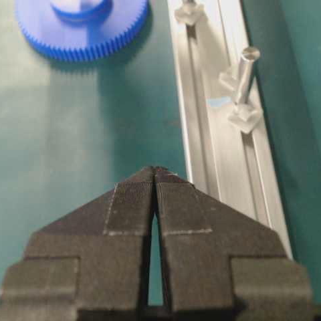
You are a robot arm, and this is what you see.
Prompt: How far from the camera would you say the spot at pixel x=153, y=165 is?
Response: 33.7 centimeters

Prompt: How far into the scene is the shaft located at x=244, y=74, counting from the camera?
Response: 28.9 centimeters

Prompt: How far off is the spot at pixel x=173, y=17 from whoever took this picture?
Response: 36.8 centimeters

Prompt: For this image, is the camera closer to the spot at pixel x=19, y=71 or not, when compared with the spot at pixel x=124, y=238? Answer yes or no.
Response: No

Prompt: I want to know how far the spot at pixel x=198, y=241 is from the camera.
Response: 9.2 centimeters

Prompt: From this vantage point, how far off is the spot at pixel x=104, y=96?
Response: 36.2 centimeters

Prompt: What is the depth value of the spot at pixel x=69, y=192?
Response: 32.7 centimeters

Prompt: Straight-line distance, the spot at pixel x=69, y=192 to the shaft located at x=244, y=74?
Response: 15.3 centimeters

